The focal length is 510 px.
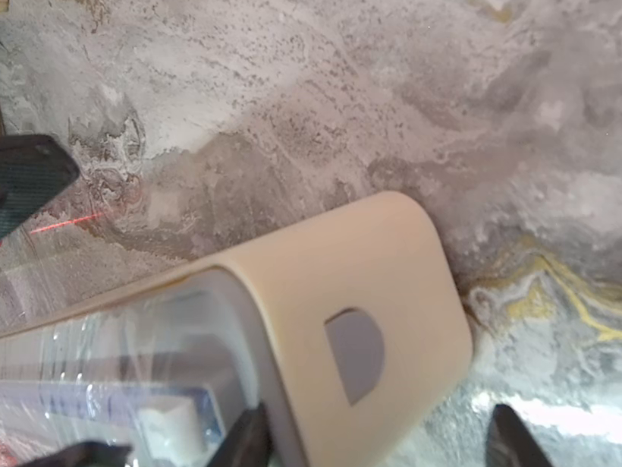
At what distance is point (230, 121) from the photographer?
19.6 cm

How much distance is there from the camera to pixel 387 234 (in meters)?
0.125

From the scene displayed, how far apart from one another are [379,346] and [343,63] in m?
0.076

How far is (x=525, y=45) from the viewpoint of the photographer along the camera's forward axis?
104 mm

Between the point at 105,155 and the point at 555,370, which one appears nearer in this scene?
the point at 555,370

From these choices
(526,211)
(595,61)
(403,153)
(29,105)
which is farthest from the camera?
(29,105)

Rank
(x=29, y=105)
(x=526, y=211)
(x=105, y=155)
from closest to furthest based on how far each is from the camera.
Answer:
(x=526, y=211) → (x=105, y=155) → (x=29, y=105)

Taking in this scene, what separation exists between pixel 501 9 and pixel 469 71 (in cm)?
1.5

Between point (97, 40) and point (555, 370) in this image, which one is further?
point (97, 40)

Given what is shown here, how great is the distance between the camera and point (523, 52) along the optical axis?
10.4 cm

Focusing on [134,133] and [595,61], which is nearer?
[595,61]

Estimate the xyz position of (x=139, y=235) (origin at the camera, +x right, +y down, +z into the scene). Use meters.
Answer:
(-0.088, -0.002, 0.284)

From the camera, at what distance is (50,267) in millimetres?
427

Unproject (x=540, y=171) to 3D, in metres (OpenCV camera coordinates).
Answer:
(0.052, -0.013, 0.110)

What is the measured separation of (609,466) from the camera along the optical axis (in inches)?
4.66

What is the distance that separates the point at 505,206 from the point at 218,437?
0.252 ft

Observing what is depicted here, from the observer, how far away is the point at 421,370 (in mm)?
121

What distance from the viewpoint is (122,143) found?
0.274m

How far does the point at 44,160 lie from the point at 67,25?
0.204 meters

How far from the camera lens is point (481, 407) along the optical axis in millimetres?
142

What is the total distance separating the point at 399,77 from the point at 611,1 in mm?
56

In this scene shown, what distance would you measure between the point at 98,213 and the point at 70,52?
89mm

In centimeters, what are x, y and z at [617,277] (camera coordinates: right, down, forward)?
(6.5, 0.9, 10.4)
